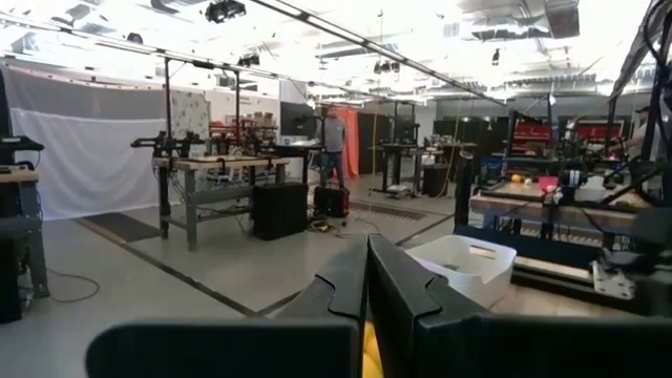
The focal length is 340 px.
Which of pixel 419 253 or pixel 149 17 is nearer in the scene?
pixel 419 253

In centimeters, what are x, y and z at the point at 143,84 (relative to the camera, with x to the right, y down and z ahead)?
(-276.6, -152.4, 479.4)

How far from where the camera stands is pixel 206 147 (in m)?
3.925

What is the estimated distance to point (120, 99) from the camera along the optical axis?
4.547 m

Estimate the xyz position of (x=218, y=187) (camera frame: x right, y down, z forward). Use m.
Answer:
(-1.329, -0.049, 3.792)

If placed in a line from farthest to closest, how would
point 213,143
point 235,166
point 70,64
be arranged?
1. point 70,64
2. point 213,143
3. point 235,166

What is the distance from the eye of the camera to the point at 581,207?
1486mm

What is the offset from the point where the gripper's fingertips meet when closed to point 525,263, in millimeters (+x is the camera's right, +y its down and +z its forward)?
(412, 142, 653)

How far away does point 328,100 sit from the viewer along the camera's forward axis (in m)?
5.626

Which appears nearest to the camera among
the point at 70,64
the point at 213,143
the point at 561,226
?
the point at 561,226

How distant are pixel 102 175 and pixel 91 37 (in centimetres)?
179.9

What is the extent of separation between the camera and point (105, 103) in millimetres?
4461

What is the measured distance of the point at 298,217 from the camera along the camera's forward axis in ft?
12.956

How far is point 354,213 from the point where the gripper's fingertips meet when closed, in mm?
4693

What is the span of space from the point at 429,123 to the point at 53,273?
5078 millimetres

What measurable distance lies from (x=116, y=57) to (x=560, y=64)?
6.178 metres

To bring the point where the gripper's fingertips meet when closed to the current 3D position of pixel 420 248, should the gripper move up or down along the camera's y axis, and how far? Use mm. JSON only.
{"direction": "down", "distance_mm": 86}

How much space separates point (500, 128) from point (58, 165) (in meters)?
6.056

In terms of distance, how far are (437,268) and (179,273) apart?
2.743 m

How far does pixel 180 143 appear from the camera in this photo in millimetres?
3745

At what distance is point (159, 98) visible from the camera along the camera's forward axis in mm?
4814

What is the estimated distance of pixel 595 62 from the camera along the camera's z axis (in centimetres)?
452.2

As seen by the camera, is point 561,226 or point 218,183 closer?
point 561,226

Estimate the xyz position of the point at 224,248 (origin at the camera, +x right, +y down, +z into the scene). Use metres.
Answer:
(-1.149, 0.570, 3.427)

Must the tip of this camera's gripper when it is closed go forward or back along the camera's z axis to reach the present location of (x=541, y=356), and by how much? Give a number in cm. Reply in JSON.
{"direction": "back", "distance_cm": 7.5}

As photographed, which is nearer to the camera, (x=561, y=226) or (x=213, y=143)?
(x=561, y=226)

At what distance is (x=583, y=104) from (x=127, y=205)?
6.495 meters
